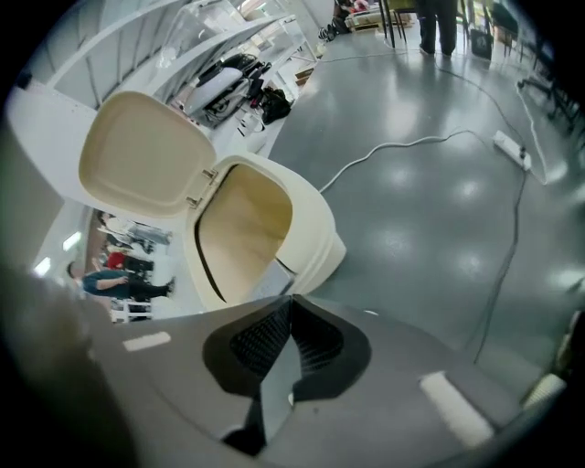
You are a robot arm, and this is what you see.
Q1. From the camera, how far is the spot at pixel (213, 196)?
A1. 278 mm.

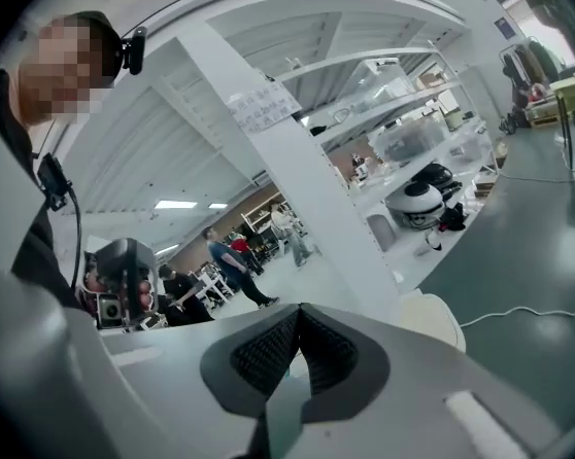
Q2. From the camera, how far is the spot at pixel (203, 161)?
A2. 2808 mm.

